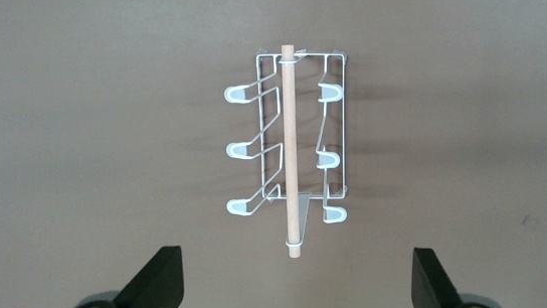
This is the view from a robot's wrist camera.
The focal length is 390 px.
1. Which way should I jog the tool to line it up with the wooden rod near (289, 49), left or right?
left
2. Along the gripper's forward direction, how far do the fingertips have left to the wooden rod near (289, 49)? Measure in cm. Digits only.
26.6
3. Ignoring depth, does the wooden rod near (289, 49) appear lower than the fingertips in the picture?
no
